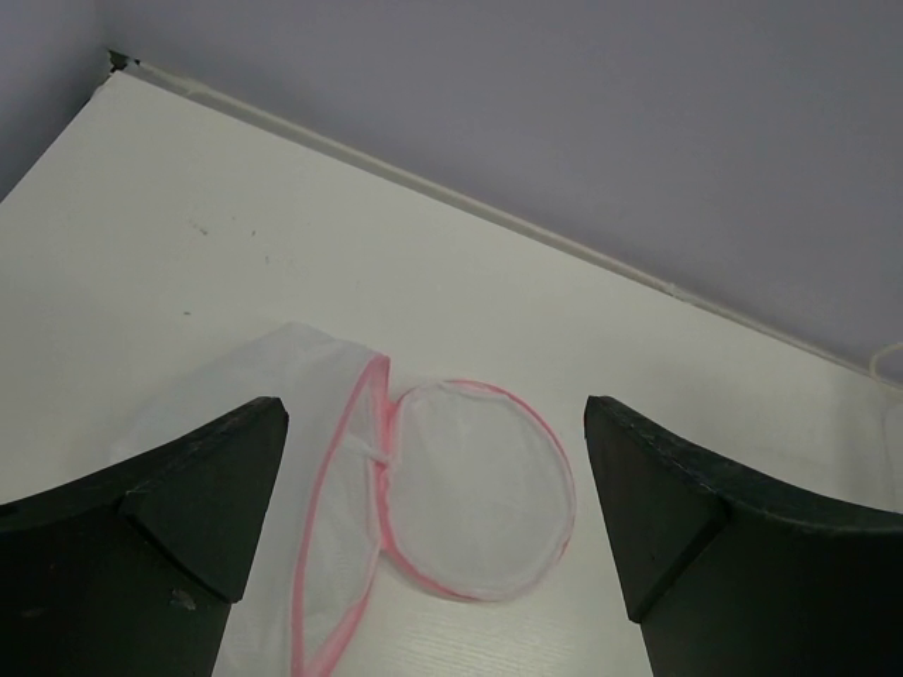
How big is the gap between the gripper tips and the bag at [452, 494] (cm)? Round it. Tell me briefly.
The bag at [452, 494] is located 27 cm from the end effector's fingertips.
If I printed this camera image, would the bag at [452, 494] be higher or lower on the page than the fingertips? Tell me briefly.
The bag at [452, 494] is lower in the camera image.
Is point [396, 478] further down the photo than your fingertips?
Yes.
